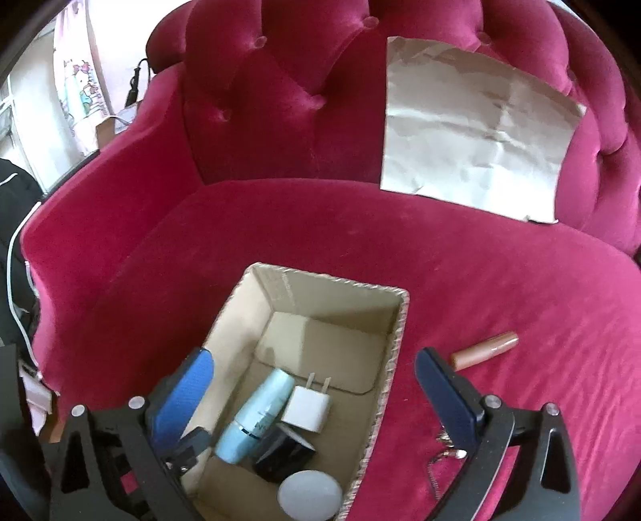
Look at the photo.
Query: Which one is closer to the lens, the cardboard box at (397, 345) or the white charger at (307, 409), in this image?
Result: Should be the cardboard box.
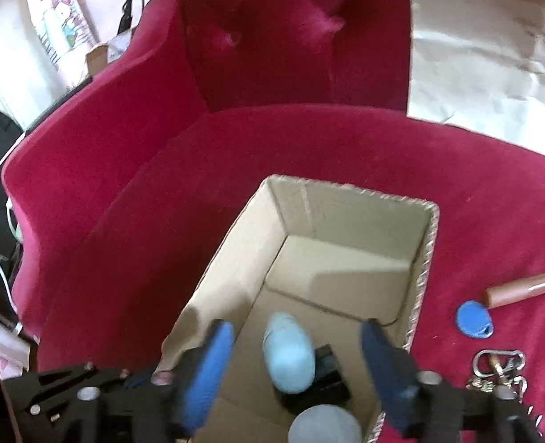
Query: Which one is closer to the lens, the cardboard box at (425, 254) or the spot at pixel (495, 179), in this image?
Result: Should be the cardboard box at (425, 254).
